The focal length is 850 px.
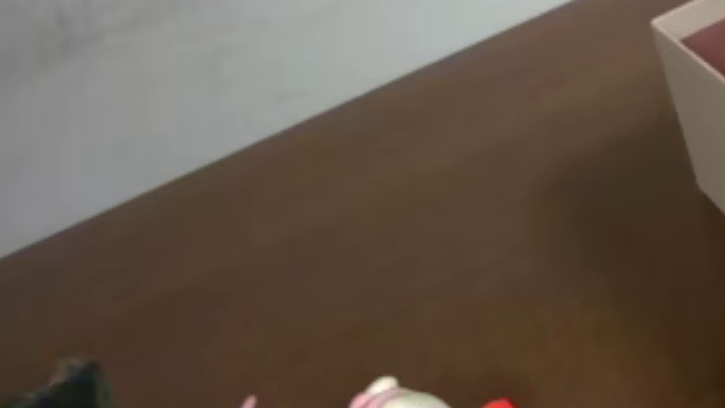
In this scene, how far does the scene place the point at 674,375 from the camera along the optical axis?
1.012 feet

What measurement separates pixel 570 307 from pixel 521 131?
0.537 ft

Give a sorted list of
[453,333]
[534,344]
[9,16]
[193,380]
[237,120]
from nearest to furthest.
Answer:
[534,344] → [453,333] → [193,380] → [9,16] → [237,120]

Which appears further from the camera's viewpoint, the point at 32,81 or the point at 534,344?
the point at 32,81

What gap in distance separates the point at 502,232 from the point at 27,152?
1.221 feet

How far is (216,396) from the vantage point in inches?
16.92

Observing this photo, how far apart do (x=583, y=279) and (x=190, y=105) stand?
0.357 m

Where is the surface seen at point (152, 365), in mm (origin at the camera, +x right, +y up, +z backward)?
(-104, -81, -475)

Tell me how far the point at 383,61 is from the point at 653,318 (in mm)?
349

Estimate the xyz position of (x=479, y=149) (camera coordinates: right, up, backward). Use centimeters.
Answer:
(7.1, 3.3, -50.6)

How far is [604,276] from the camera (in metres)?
0.368

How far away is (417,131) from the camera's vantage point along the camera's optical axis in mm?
560

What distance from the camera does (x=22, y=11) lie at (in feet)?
1.947

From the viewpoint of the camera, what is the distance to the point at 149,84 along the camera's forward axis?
0.625 meters

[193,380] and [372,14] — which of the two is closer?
[193,380]

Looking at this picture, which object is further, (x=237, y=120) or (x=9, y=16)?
(x=237, y=120)

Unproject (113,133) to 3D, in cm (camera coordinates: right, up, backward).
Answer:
(-17.2, 5.2, -64.1)

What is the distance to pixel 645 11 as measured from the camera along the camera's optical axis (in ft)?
1.817

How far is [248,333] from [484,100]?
21.1cm

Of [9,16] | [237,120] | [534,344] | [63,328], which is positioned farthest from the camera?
[237,120]

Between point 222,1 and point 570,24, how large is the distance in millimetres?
245

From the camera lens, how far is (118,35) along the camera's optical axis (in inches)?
23.85

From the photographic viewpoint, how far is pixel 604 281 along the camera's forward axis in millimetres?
367
